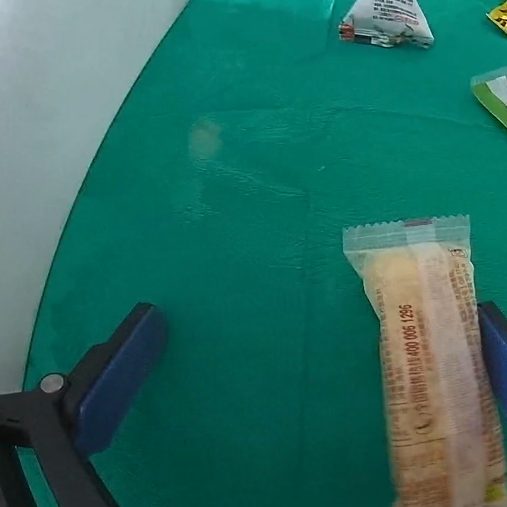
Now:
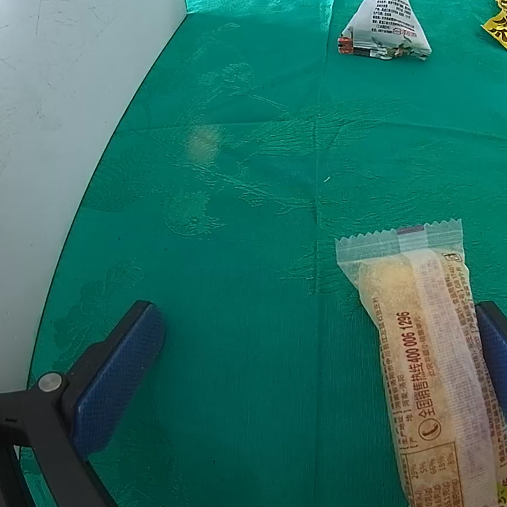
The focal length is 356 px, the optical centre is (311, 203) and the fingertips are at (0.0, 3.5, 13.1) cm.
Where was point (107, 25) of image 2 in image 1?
[109, 12]
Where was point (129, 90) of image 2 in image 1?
[129, 77]
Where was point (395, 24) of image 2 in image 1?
[397, 12]
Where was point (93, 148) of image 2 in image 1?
[92, 136]
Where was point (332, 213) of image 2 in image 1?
[325, 203]
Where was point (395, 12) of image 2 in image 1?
out of view
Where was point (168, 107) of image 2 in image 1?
[166, 94]
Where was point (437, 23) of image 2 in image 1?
[441, 11]
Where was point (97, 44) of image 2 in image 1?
[98, 31]
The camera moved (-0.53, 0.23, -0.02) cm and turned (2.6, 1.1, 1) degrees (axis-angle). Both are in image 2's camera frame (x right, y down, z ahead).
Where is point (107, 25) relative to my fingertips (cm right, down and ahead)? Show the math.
Same point in image 1: (109, 12)
Lens distortion: too large to triangulate
Estimated depth ≈ 14.5 cm
Right of the camera ≈ -10.6 cm
Down from the camera ≈ -9.3 cm
Offset = (right, down, depth) − fingertips = (-10.6, -9.3, 14.5) − (0.0, 3.5, 13.1) = (-10.6, -12.8, 1.4) cm
Between the fingers? no
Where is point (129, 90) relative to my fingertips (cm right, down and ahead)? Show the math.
Same point in image 1: (129, 77)
Lens distortion: too large to triangulate
Estimated depth ≈ 17.8 cm
Right of the camera ≈ -10.5 cm
Down from the camera ≈ -6.5 cm
Offset = (right, down, depth) − fingertips = (-10.5, -6.5, 17.8) − (0.0, 3.5, 13.1) = (-10.5, -10.0, 4.7) cm
Between the fingers? no
